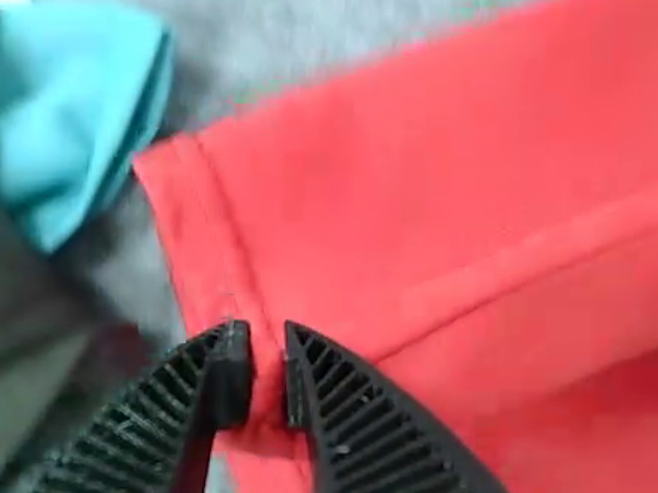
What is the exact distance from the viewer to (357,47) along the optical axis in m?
0.199

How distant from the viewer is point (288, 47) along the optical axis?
0.655ft

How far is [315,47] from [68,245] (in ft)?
0.306

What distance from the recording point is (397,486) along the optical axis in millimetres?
87

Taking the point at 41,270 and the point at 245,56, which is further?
the point at 245,56

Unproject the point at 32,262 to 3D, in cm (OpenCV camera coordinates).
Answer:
(-7.6, 0.4, 17.2)

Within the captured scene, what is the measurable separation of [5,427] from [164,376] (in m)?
0.060

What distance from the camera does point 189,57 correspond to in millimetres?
200

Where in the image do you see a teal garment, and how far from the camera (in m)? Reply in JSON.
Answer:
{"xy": [68, 111], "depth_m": 0.190}

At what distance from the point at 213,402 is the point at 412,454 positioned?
35mm

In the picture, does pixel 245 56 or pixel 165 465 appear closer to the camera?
pixel 165 465

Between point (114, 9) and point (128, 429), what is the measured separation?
131mm

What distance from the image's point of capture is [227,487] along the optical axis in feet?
0.635

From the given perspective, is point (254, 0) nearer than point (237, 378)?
No

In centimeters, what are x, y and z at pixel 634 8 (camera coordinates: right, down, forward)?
(7.8, -6.1, 17.7)

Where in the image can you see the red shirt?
(501, 209)

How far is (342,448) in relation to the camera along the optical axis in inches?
3.65

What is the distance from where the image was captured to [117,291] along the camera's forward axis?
19.6 cm

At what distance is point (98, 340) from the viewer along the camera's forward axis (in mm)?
161
